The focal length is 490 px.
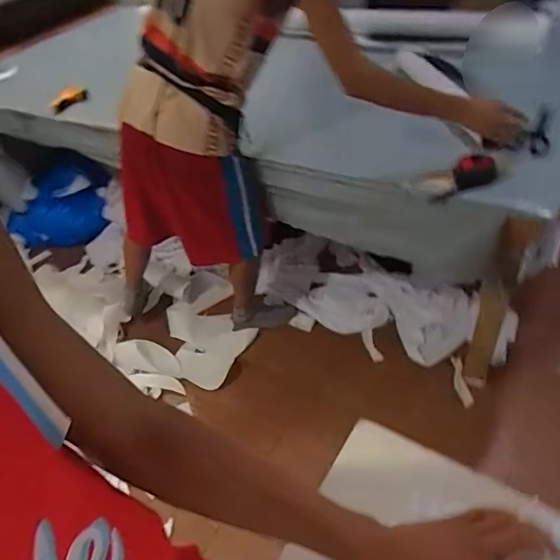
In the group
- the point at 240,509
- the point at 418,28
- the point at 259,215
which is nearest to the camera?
the point at 240,509

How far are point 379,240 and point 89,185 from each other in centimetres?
146.3

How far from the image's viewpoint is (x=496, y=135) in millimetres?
1080

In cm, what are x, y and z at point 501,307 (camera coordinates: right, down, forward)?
(70.6, 8.7, 154.4)

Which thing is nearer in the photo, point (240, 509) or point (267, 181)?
point (240, 509)

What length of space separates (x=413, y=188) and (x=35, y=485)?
3.543 ft

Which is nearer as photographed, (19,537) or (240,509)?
(19,537)

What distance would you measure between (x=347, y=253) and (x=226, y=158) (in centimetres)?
111.6

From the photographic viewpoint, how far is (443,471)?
1.658 ft

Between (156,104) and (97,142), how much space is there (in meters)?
0.674

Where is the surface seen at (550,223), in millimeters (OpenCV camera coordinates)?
(595, -124, 1068)

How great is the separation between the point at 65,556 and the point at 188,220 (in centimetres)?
115.1

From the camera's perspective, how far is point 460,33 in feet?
4.856

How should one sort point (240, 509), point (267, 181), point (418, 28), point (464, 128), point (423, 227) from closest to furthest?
1. point (240, 509)
2. point (464, 128)
3. point (423, 227)
4. point (267, 181)
5. point (418, 28)

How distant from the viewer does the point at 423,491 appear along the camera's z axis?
49.7 centimetres

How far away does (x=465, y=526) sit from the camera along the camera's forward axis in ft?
1.402

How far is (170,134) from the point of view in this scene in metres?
1.206

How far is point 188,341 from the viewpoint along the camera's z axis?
5.936ft

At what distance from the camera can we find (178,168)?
4.083 feet

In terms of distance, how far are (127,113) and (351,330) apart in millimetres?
1055

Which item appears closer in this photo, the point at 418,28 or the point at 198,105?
the point at 198,105

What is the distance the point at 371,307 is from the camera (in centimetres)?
180.5

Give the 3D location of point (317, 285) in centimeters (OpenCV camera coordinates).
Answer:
(14.7, 2.0, 192.0)
